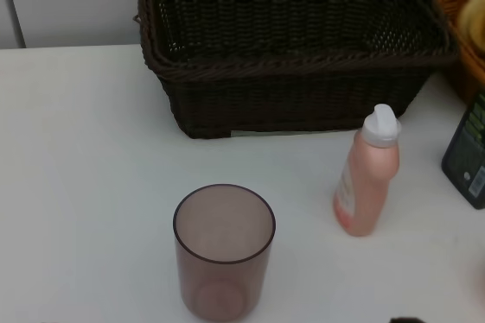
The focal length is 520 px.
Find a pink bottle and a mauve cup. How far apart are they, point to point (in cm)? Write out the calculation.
Pink bottle: pixel (373, 161), depth ≈ 41.3 cm
Mauve cup: pixel (224, 224), depth ≈ 39.9 cm
Gap in the image plane ≈ 12.6 cm
Depth gap = 41.3 − 39.9 = 1.4 cm
Distance = √(gap in the image plane² + depth gap²) = √(12.6² + 1.4²) = 12.7 cm
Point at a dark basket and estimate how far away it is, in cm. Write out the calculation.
Location: (255, 65)
Opposite edges: (151, 69), (433, 69)
Size in the image = 433 − 151 = 282 px
Actual size ≈ 25.9 cm
Depth = focal length × actual size / size in the image = 520 × 25.9 / 282 = 47.8 cm
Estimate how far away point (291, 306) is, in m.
0.425
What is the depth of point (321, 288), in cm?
43.7
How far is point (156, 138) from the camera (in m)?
0.550
